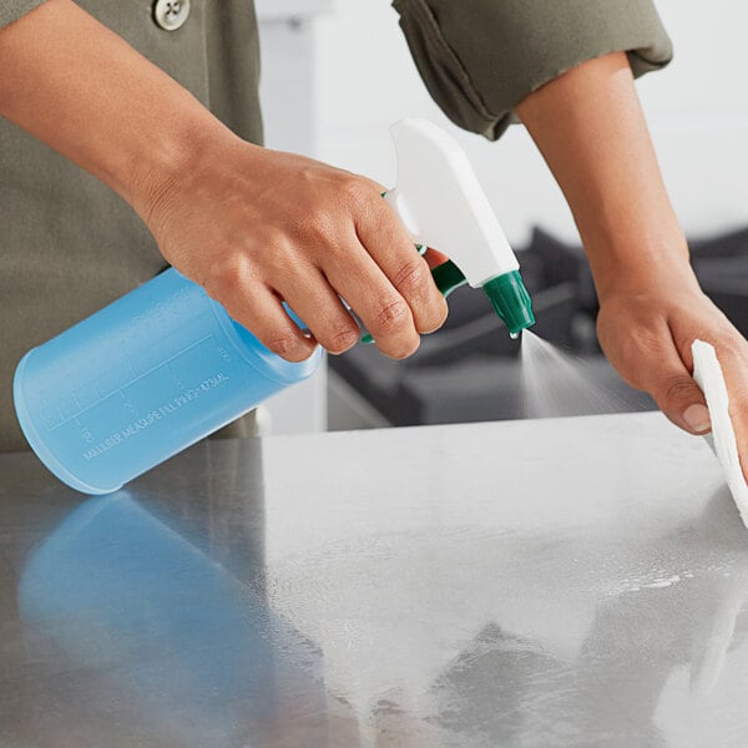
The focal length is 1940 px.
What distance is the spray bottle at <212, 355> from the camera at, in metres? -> 0.889 m.
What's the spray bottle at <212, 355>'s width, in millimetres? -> 73 mm.
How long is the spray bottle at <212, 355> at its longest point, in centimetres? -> 24.0 cm.
